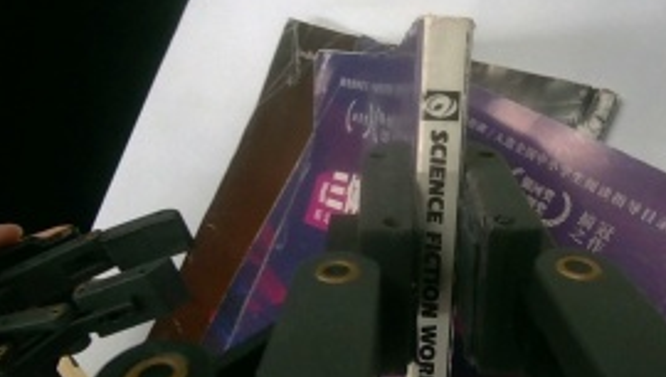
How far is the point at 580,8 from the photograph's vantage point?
20.8cm

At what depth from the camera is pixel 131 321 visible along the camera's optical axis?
23.6 centimetres

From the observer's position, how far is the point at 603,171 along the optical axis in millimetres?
169

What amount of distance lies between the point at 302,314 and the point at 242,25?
1.208 ft

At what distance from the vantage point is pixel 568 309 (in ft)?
0.202

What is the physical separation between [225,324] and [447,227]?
229mm

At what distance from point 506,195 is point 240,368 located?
0.046 meters

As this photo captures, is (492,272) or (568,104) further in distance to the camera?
(568,104)

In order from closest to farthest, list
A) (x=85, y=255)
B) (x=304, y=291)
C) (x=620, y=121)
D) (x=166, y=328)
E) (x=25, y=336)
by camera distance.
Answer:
1. (x=304, y=291)
2. (x=620, y=121)
3. (x=25, y=336)
4. (x=85, y=255)
5. (x=166, y=328)

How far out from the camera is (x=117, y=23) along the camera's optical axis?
1.001 meters

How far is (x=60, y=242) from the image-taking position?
28.7 centimetres

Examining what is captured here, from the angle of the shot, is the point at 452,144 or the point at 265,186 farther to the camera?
the point at 265,186

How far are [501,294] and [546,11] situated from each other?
181 mm

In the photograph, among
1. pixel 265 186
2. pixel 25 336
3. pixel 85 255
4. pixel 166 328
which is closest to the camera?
pixel 25 336

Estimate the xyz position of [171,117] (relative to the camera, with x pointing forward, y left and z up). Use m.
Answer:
(0.437, 0.128, 0.058)

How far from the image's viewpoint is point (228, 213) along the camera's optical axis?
0.333 metres

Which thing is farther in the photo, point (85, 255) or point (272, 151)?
point (272, 151)

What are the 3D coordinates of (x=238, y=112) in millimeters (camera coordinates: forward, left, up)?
(370, 64, 53)

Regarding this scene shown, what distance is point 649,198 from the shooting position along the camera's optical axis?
0.160 m

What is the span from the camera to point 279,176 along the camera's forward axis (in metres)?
0.309

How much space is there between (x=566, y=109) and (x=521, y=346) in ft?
0.473

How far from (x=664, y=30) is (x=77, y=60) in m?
0.980

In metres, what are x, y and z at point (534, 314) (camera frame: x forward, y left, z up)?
(0.070, -0.027, -0.017)
